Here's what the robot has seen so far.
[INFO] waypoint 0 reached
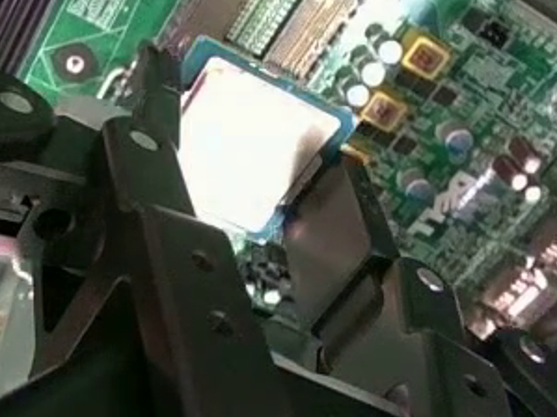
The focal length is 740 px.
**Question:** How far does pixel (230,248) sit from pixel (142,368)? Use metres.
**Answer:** 0.022 metres

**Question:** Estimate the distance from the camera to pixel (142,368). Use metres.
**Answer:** 0.079 metres

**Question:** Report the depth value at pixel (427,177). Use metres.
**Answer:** 0.235 metres

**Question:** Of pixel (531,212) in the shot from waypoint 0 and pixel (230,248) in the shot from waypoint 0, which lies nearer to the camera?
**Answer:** Pixel (230,248) in the shot from waypoint 0

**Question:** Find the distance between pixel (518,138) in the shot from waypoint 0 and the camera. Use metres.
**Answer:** 0.229 metres

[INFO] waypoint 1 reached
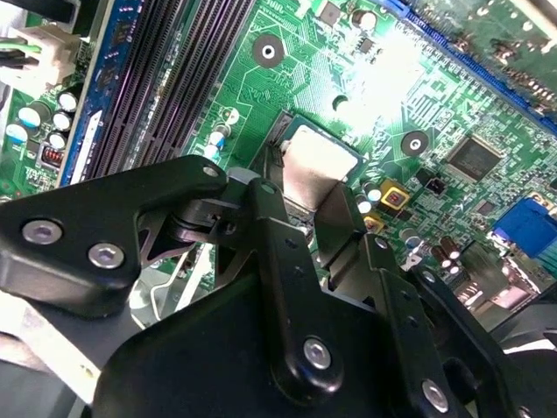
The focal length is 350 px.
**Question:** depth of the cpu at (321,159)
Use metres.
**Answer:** 0.148 metres

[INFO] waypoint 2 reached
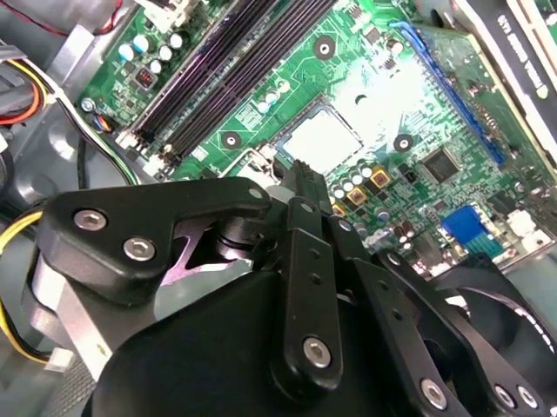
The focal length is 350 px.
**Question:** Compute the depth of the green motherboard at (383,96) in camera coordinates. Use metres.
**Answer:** 0.196 metres

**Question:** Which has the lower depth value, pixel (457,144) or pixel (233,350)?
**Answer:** Pixel (233,350)

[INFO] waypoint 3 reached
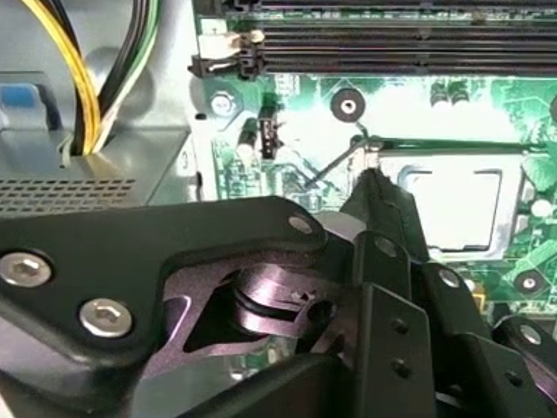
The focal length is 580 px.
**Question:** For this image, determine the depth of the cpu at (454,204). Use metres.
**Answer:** 0.208 metres

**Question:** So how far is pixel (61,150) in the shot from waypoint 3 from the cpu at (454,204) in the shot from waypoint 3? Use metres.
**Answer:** 0.141 metres

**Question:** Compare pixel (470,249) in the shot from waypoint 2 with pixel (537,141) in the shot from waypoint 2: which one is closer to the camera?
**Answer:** Pixel (537,141) in the shot from waypoint 2

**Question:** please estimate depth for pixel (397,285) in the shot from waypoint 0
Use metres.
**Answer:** 0.124 metres

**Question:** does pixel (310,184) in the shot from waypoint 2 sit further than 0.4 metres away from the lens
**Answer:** No

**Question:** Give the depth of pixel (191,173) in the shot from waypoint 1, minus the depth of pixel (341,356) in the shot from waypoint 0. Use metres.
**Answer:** -0.021 metres

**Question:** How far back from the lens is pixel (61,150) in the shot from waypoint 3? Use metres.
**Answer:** 0.210 metres

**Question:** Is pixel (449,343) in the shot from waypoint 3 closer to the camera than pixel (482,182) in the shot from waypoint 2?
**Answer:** Yes

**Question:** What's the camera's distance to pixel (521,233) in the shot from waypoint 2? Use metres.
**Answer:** 0.214 metres

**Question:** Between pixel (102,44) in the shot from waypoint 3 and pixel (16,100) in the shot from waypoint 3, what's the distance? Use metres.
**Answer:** 0.041 metres

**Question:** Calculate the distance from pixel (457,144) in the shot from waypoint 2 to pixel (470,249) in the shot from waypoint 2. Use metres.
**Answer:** 0.068 metres

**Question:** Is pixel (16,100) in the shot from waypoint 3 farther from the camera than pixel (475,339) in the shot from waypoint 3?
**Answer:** Yes

